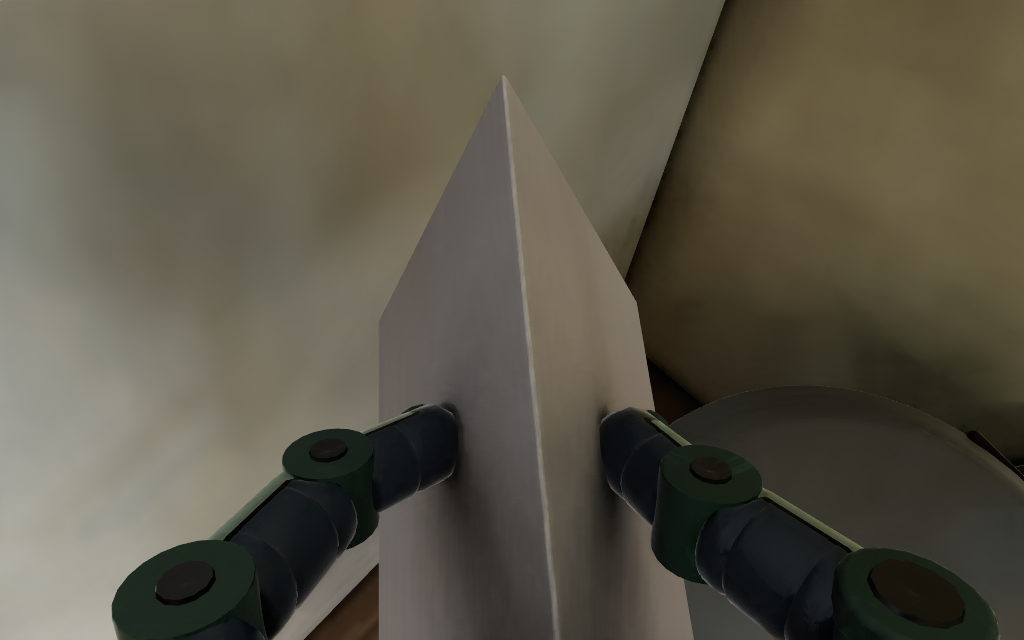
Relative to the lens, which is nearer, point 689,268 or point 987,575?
point 987,575

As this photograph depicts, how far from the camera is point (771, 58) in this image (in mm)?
317

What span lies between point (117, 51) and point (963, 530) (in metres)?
0.332

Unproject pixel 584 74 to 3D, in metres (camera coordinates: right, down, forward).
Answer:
(0.028, -0.094, 0.248)

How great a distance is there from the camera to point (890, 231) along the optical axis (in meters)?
0.339

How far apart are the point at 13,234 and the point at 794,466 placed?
0.285 m

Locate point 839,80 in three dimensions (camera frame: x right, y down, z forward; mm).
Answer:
(151, -111, 298)

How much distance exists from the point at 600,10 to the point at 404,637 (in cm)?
20.4

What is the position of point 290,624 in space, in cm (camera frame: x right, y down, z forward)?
(-17.7, 24.3, 51.5)

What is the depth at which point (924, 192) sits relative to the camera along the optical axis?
30.7 centimetres

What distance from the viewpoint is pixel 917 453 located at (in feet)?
0.953

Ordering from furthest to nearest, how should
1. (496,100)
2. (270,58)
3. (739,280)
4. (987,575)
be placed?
1. (739,280)
2. (987,575)
3. (270,58)
4. (496,100)

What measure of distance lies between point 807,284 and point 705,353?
0.184m

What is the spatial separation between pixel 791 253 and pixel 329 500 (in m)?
0.395

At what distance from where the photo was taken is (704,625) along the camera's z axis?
0.260m

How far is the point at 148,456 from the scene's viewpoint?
19.9 cm

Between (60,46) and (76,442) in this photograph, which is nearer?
(60,46)

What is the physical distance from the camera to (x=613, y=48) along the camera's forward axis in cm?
25.2

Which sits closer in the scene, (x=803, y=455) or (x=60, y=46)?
(x=60, y=46)

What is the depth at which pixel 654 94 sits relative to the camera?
12.70 inches

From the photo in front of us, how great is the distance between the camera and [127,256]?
5.52 inches

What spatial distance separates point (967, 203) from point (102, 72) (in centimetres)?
33.4

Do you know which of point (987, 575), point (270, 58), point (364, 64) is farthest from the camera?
point (987, 575)
